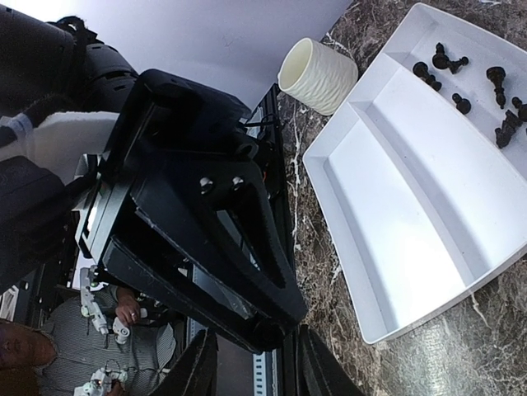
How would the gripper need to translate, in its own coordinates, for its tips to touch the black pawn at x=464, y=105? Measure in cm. right by 19.4; up by 7.8; forward by 16.2
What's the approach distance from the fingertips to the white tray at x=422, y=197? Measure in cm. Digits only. 14.7
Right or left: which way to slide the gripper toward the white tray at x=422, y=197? right
